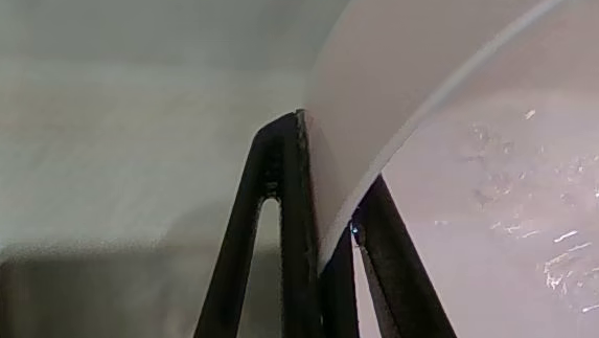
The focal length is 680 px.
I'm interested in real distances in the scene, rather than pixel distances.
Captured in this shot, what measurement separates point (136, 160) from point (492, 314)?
354 millimetres

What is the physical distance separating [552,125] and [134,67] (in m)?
0.359

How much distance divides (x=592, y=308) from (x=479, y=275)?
2.7 centimetres

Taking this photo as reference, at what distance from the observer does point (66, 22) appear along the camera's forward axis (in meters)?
0.433

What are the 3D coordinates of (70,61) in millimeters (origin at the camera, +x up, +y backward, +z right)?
(74, -453, -157)

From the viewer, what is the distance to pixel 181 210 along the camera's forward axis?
462 millimetres

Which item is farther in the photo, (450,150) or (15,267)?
(15,267)

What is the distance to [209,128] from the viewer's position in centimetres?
51.1

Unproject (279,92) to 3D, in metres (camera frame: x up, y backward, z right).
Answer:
(0.059, -0.523, -0.016)

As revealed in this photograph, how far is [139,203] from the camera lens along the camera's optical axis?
45.5 cm

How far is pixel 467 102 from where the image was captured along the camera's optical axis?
158 mm

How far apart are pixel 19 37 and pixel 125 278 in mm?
173

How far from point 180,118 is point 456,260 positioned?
0.359m

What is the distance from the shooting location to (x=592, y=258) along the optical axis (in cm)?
17.1

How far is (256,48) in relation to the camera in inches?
19.31

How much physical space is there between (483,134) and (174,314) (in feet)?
1.067

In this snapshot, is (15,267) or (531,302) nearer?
(531,302)

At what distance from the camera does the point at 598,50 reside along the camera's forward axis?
156 millimetres

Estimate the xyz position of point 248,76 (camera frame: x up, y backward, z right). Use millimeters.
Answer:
(69, -506, -39)

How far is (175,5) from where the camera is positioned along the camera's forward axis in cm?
44.6
